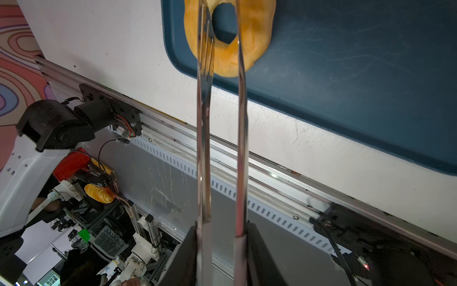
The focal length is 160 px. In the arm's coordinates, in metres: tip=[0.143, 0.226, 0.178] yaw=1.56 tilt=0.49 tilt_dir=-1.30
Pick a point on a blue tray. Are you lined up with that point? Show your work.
Blue tray: pixel (356, 68)
Where the gripper would land: (278, 116)
Offset right in the image ≈ 0.062 m
Offset up in the image ≈ 0.066 m
Image right, in the arm's axes = (cos(yaw), sin(yaw)) = (cos(1.56), sin(1.56)) = (0.011, 1.000)
Image up, in the arm's axes = (-sin(yaw), cos(yaw)) = (-1.000, 0.011)
Move = offset right · image right + offset up · image up = 0.062 · (0.011, 1.000) + 0.066 · (-1.000, 0.011) = (-0.065, 0.063) m
New position = tip + move = (0.143, 0.226) + (-0.065, 0.063) = (0.078, 0.289) m
Length of the move = √((-0.065)² + 0.063²) = 0.091 m
Lined up (within 0.02 m)? 0.091 ≥ 0.02, so no
